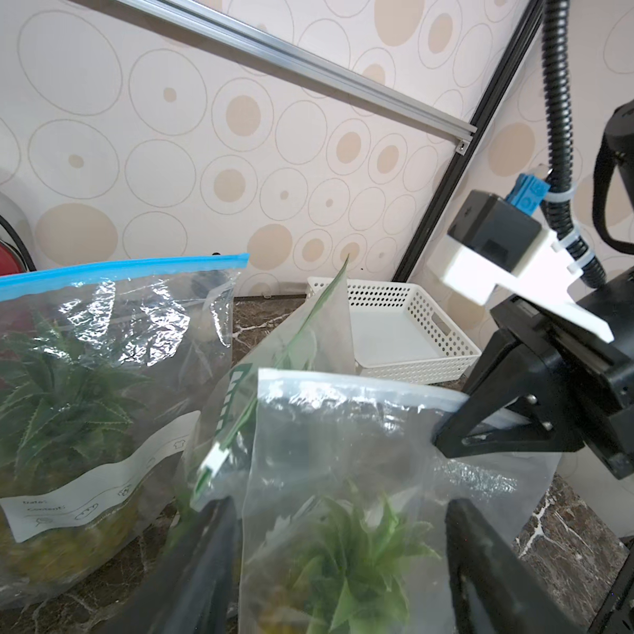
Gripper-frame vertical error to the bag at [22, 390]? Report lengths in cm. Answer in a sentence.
The up/down offset of the bag at [22, 390] from the tool axis, in the tool frame, is 3.8 centimetres down.

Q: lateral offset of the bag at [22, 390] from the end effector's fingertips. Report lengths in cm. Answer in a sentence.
I need to move sideways to line up with the bag at [22, 390], and the move is 17.8 centimetres left.

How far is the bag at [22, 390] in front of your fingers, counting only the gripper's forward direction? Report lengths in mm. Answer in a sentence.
Projected onto the approach axis, the distance from the fingertips to the bag at [22, 390] comes to 99 millimetres.

